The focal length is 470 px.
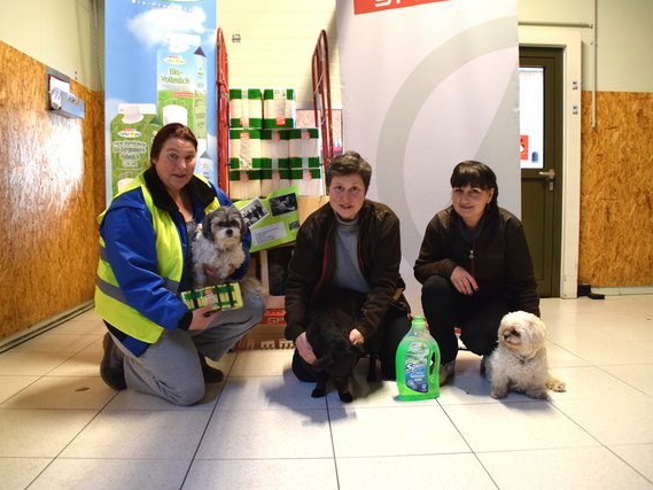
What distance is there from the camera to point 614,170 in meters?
4.06

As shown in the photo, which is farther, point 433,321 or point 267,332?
point 267,332

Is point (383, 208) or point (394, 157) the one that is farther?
point (394, 157)

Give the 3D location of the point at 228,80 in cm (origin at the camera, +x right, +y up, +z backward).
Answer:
(-77, 130, -374)

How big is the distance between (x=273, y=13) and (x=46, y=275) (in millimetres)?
2595

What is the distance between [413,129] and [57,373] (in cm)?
233

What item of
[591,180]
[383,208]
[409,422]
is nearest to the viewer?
[409,422]

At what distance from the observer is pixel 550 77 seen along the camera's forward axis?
4.01 metres

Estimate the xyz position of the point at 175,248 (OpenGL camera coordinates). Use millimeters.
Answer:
(-616, -14, -1914)

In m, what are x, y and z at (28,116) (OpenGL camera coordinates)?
(-1.85, 0.80, -2.89)

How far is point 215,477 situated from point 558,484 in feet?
3.22

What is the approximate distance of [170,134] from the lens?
1.92 metres

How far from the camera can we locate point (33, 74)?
9.79 feet

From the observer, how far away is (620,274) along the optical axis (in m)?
4.14

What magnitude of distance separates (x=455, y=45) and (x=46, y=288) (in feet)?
9.87

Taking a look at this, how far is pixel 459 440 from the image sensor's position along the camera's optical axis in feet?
5.33

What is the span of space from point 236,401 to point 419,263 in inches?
41.4

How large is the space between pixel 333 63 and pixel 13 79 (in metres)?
2.30

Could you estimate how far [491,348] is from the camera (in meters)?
2.09

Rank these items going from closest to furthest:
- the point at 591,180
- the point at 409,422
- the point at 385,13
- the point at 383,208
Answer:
1. the point at 409,422
2. the point at 383,208
3. the point at 385,13
4. the point at 591,180

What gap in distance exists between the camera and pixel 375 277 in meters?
2.06

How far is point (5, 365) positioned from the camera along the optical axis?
2375mm
